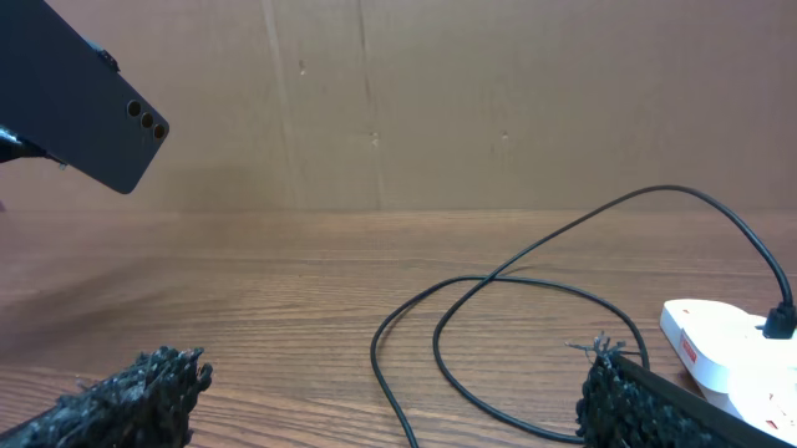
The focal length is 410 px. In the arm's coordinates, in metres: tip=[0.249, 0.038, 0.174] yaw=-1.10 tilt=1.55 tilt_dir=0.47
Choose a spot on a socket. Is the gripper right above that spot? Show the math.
Socket: pixel (736, 349)
Going straight down, the gripper lands: below the image
Offset right in the image: about 0.212 m
Offset up in the image: about 0.131 m
Image right, in the arm's axes = (cos(yaw), sin(yaw)) = (cos(-1.10), sin(-1.10)) = (0.454, -0.891)
Image up, in the arm's axes = (-sin(yaw), cos(yaw)) = (0.891, 0.454)
Move = offset right * image right + offset up * image up = 0.212 * (0.454, -0.891) + 0.131 * (0.891, 0.454) = (0.213, -0.129) m
Target = tip + move = (0.249, 0.038) + (0.213, -0.129) = (0.462, -0.091) m
Length of the move = sqrt(0.213^2 + (-0.129)^2) = 0.249 m
Lined up (within 0.02 m)? 0.249 >= 0.02, so no
